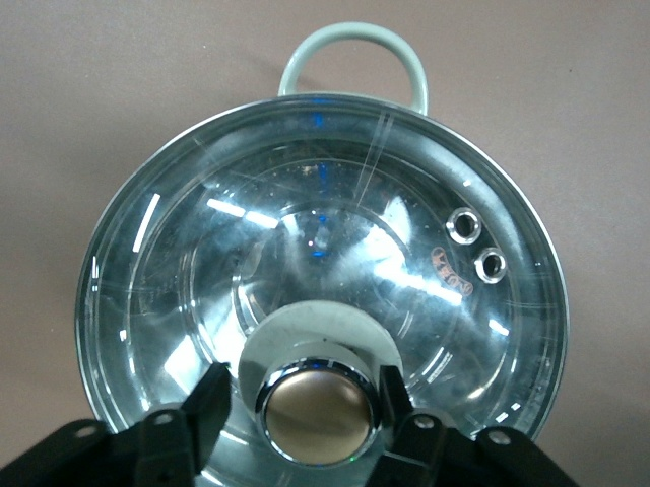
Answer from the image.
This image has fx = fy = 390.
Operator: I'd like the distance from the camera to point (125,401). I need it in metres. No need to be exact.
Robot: 0.20
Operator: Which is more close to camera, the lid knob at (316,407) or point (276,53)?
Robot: lid knob at (316,407)
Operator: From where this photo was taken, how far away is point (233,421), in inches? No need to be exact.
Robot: 8
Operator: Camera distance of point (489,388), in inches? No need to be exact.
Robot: 8
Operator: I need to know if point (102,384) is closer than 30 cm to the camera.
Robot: yes
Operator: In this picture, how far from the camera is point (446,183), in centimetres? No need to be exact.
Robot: 19
